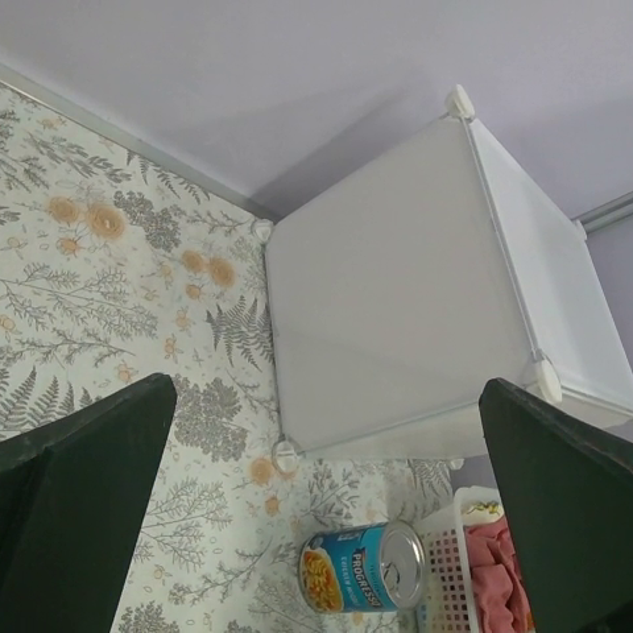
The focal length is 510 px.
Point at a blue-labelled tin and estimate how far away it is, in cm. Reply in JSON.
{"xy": [367, 567], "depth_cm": 49.3}
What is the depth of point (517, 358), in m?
0.434
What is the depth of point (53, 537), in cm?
8.7
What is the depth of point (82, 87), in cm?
54.0
